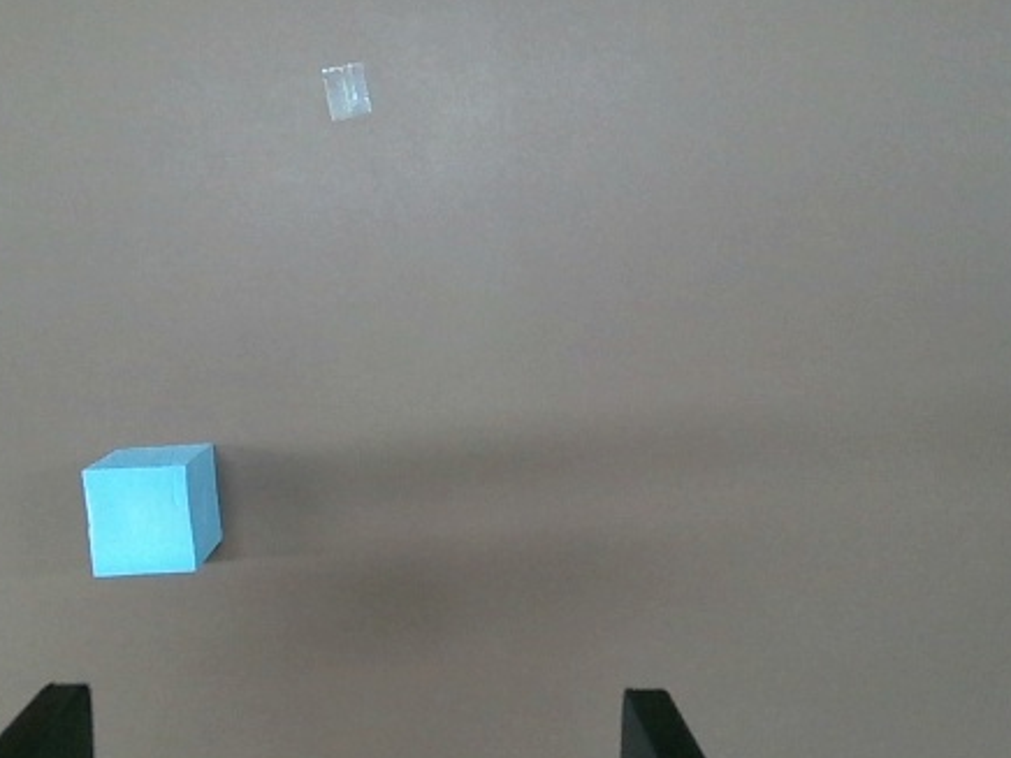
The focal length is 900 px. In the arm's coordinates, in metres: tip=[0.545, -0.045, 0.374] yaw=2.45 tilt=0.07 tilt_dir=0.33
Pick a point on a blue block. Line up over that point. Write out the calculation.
Blue block: pixel (149, 494)
Spot straight below the gripper: (424, 377)
Offset right in the picture: about -0.148 m
Offset up in the picture: about -0.052 m
Picture right, in the arm's axes = (cos(yaw), sin(yaw)) = (cos(2.45), sin(2.45)) = (-0.770, 0.638)
Picture up, in the arm's axes = (-sin(yaw), cos(yaw)) = (-0.638, -0.770)
Move = offset right * picture right + offset up * picture up = -0.148 * (-0.770, 0.638) + (-0.052) * (-0.638, -0.770) = (0.147, -0.054) m
Target = tip + move = (0.545, -0.045) + (0.147, -0.054) = (0.692, -0.099) m
Distance to move = sqrt(0.147^2 + (-0.054)^2) = 0.157 m
Lined up before the move (within 0.02 m)? 0.157 >= 0.02, so no
